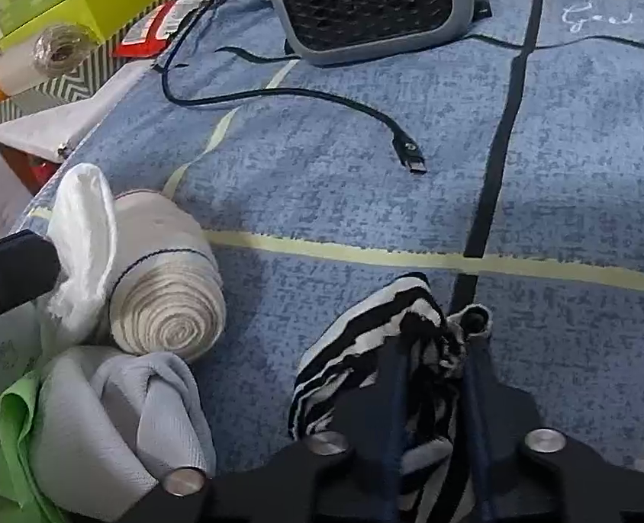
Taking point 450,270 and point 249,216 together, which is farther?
point 249,216

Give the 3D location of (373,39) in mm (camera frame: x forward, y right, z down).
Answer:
(247, 25, -127)

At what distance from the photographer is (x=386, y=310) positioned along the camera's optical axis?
125mm

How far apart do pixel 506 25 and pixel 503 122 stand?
10.7cm

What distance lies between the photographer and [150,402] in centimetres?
10.8

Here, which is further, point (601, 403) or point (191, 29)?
point (191, 29)

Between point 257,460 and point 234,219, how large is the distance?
108mm

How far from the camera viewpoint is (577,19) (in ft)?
0.761

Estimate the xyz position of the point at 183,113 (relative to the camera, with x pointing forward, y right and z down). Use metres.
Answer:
(0.289, -0.094, -0.094)

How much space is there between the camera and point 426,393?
108mm

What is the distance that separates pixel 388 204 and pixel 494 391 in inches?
4.15

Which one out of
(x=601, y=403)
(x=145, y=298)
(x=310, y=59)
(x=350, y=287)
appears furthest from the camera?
(x=310, y=59)

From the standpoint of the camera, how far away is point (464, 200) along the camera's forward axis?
17.1 centimetres

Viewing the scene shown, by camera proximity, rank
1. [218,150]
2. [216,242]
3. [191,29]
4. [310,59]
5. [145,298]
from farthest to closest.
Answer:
[191,29] → [310,59] → [218,150] → [216,242] → [145,298]

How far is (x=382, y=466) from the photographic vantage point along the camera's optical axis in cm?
7.6

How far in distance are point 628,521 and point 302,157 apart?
197 millimetres

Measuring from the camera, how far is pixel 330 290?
16.9 cm

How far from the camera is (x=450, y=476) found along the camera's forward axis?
100mm

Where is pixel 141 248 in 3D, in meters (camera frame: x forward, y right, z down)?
(0.152, -0.062, -0.003)

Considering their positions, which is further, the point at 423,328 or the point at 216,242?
the point at 216,242

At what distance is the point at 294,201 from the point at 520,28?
0.579 feet

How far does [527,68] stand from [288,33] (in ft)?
0.470

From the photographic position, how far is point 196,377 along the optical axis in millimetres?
168
